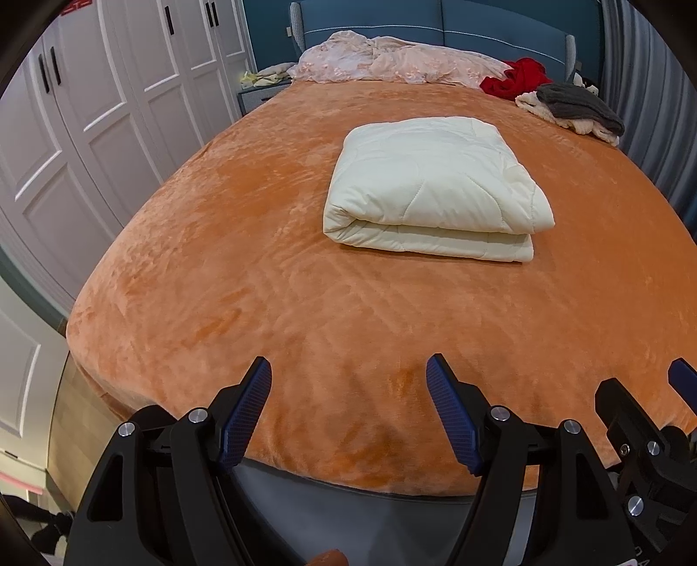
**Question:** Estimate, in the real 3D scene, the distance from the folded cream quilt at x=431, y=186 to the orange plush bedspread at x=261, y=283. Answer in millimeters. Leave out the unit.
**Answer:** 213

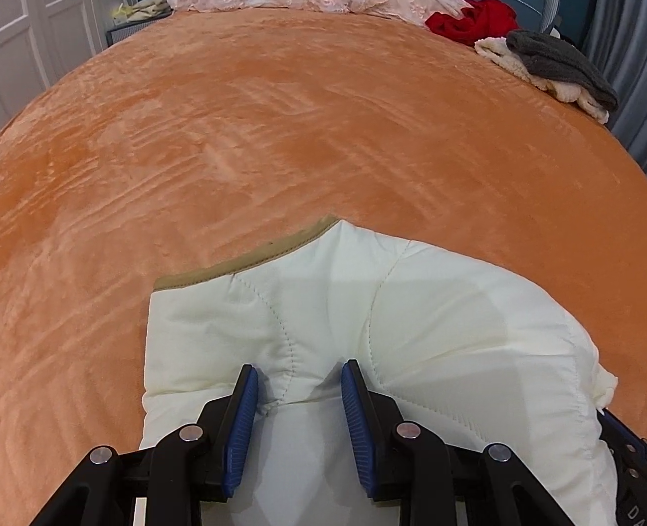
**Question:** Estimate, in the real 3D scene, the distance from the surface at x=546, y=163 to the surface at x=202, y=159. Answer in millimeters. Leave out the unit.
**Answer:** 405

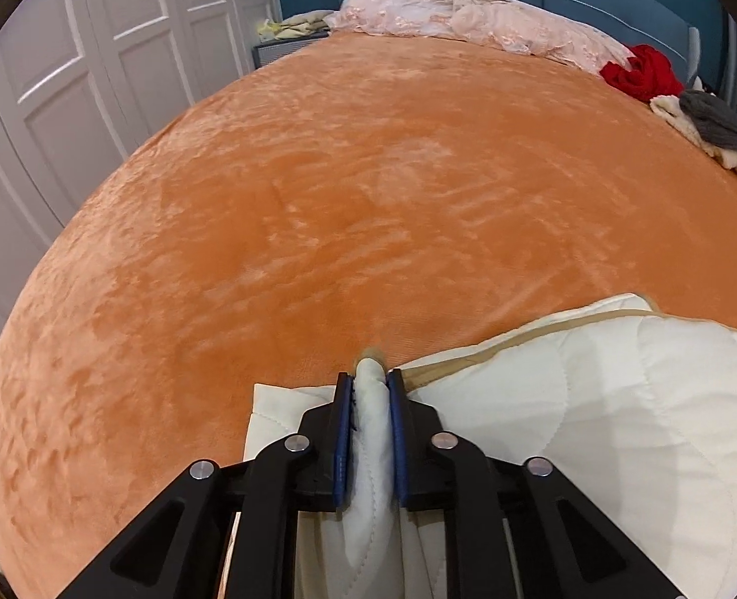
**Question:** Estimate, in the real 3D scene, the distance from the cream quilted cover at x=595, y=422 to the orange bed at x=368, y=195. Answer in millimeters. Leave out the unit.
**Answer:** 192

